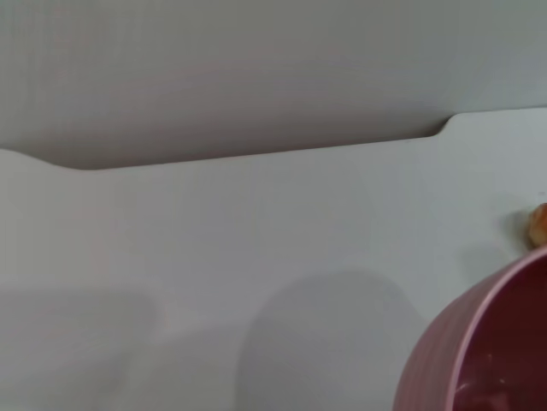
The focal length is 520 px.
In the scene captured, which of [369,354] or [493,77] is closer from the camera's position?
[369,354]

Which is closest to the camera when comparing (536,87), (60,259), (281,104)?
(60,259)

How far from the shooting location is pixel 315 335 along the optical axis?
1.027 ft

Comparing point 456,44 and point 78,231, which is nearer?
point 78,231

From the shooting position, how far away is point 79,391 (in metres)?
0.251

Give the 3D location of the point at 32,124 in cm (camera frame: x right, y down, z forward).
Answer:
(-13.5, -4.8, 30.1)

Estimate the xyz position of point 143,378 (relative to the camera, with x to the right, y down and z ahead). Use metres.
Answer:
(-0.063, 0.086, 0.265)

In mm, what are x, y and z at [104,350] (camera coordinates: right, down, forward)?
(-83, 72, 266)

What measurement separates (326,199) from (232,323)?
12.6 cm

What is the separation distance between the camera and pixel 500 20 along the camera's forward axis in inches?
15.05

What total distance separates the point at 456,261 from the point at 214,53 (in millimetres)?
232

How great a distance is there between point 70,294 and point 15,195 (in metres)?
0.068

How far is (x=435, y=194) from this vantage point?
0.426 m

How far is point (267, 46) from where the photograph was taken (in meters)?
0.312

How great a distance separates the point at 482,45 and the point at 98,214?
30.8 cm

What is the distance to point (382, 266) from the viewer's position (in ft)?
1.190

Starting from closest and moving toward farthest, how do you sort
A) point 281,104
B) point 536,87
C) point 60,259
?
point 60,259, point 281,104, point 536,87

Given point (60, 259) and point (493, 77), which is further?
point (493, 77)

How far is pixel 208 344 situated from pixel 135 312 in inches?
1.69

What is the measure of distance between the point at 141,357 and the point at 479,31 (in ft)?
1.054

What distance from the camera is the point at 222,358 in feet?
0.934

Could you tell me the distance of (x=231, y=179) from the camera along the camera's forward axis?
360mm

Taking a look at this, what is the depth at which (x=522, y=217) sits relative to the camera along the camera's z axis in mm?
448
